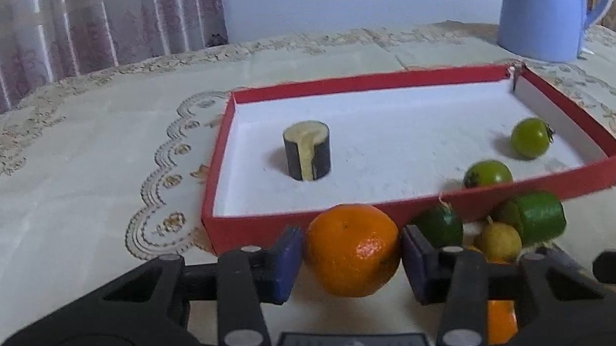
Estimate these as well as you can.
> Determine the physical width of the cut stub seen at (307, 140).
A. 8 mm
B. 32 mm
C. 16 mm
B
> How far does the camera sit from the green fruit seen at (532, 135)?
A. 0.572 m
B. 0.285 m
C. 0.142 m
B
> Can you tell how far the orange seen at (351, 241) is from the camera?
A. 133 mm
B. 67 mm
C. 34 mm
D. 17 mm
A
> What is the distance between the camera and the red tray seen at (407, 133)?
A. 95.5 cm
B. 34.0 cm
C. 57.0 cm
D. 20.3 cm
B
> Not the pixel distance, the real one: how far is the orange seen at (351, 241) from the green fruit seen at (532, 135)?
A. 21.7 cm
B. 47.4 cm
A
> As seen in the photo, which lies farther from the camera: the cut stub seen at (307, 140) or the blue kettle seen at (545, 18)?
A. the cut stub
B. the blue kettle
B
